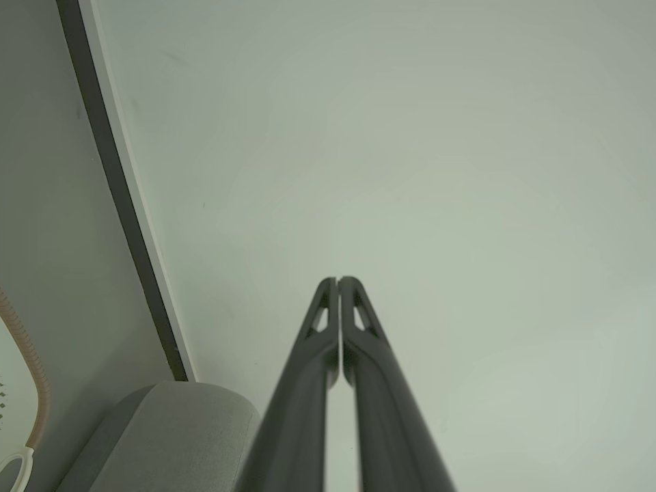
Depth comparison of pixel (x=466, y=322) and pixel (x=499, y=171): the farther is pixel (x=466, y=322).
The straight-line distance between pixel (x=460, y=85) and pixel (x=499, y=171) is 189 mm.
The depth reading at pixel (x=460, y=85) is 609 mm.
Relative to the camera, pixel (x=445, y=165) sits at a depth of 674 mm.
